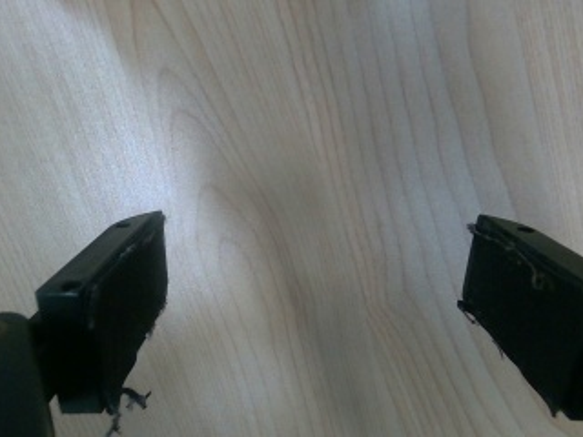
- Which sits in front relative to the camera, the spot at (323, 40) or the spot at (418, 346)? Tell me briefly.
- Going with the spot at (323, 40).
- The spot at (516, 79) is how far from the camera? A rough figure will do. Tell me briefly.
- 15 cm.
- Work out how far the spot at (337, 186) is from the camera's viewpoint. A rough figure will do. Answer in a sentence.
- Its depth is about 16 cm.
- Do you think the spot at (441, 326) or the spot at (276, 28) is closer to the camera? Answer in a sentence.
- The spot at (276, 28) is closer to the camera.
